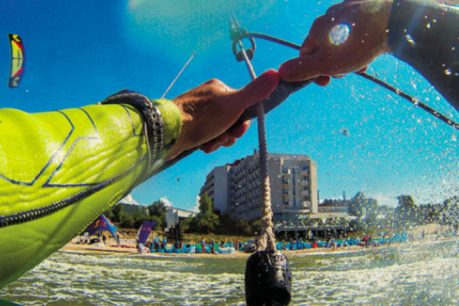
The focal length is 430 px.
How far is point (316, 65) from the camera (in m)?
0.890
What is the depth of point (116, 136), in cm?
69.0
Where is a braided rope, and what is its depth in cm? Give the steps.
Position in the image: (264, 172)
Endpoints: (240, 41), (270, 249)
Size in pixels = √((270 - 240)² + (249 - 41)²) = 210 px
Actual size ≈ 42.0 cm
Depth = focal length × actual size / size in pixels = 430 × 42.0 / 210 = 86.0 cm
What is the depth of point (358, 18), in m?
0.892
